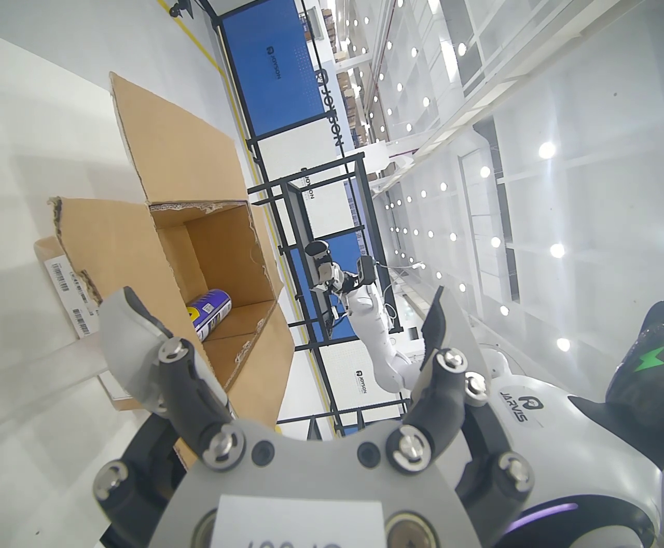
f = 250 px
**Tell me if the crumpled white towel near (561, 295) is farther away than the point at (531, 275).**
I'd need a view that shows the crumpled white towel, and this one doesn't.

